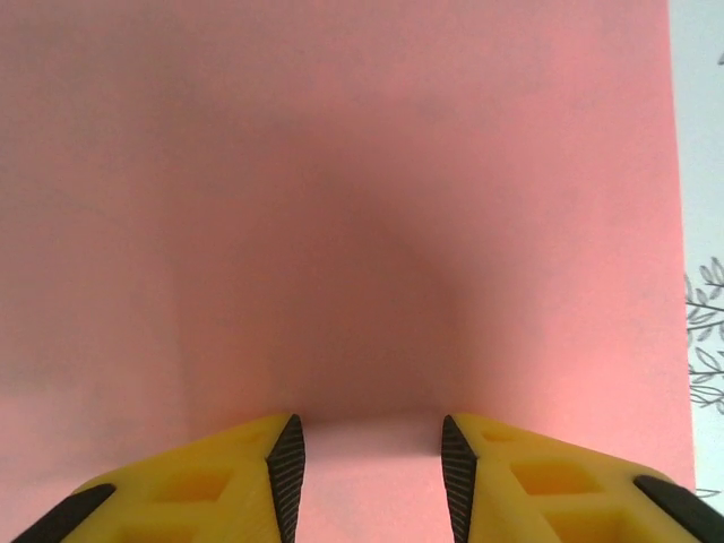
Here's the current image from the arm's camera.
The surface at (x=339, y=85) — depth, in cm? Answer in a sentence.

The camera is 7.9 centimeters from the surface at (x=339, y=85).

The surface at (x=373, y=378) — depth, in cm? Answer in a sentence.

The camera is 9.1 centimeters from the surface at (x=373, y=378).

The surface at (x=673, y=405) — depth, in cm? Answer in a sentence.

The camera is 9.4 centimeters from the surface at (x=673, y=405).

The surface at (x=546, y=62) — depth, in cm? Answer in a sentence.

The camera is 7.9 centimeters from the surface at (x=546, y=62).

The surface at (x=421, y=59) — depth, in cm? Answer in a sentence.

The camera is 7.8 centimeters from the surface at (x=421, y=59).

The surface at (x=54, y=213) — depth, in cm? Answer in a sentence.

The camera is 8.2 centimeters from the surface at (x=54, y=213).

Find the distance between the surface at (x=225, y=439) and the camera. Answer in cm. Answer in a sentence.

The surface at (x=225, y=439) sits about 7.7 centimeters away.

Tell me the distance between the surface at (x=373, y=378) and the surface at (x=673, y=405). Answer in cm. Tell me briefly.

Estimated: 6.5 centimeters.

